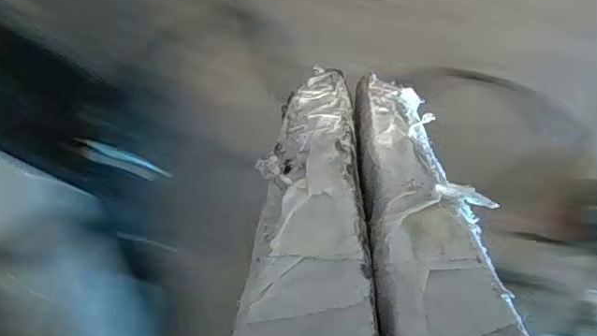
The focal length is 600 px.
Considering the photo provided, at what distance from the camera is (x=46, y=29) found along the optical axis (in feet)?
1.790

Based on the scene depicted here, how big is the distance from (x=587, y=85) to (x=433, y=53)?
0.183 m

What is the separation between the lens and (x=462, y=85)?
62.8 centimetres

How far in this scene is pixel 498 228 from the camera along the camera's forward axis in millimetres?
792

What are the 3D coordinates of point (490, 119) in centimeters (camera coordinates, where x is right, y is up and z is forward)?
(21.0, 5.4, 66.1)

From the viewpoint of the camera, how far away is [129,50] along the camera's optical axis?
570 millimetres

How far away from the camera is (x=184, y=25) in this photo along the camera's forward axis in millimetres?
558

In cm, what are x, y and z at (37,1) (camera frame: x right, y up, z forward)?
(-23.2, 14.9, 52.9)

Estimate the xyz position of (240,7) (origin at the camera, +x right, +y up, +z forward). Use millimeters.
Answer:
(-53, 148, 550)

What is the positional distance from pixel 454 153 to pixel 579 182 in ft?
0.602

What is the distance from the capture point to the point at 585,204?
78.0 cm

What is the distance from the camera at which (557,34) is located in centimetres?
59.6

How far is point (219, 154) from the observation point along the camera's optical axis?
0.670 m

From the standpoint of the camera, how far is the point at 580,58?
24.34 inches
